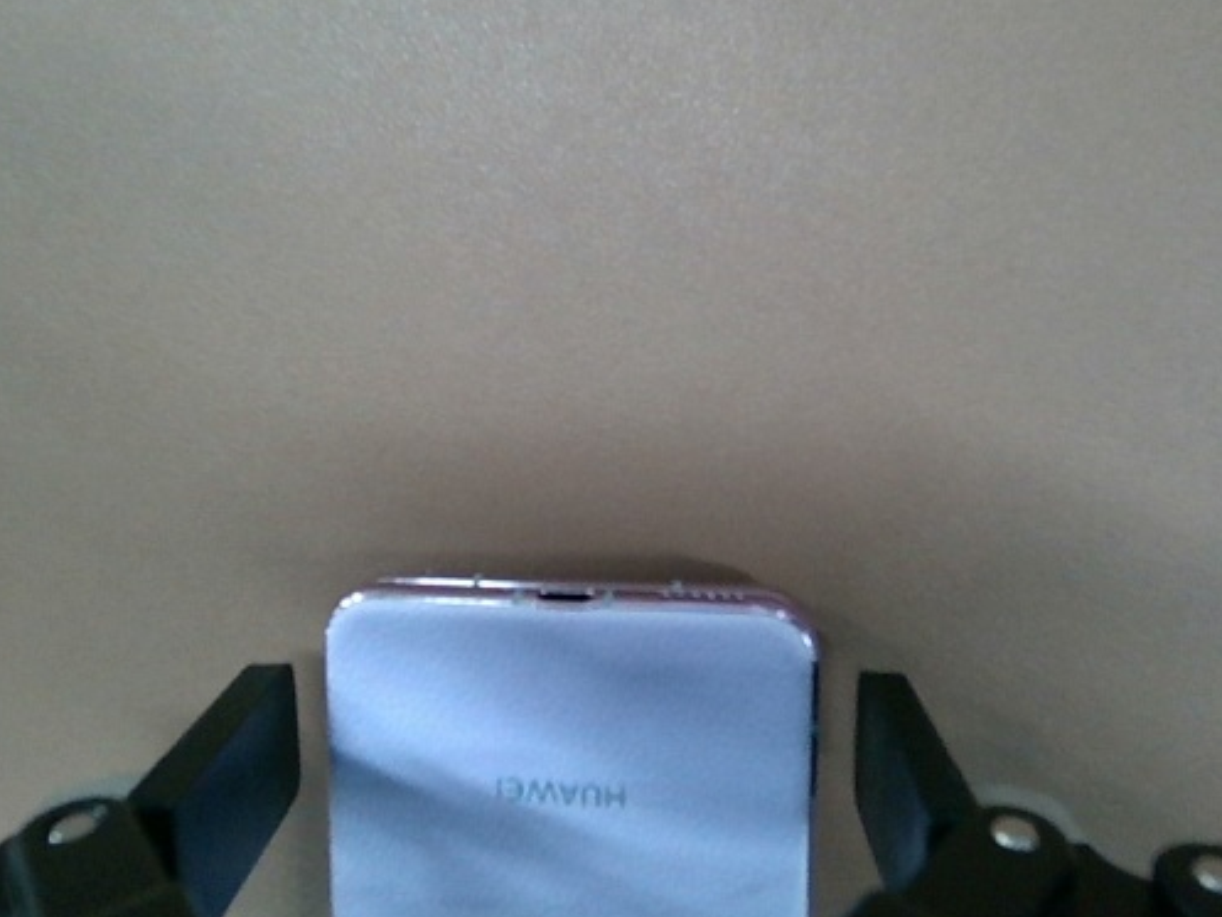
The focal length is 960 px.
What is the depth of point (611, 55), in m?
0.15
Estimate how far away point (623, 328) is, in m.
0.15
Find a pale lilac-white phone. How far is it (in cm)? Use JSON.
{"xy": [569, 755], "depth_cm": 13.4}
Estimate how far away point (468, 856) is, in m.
0.14
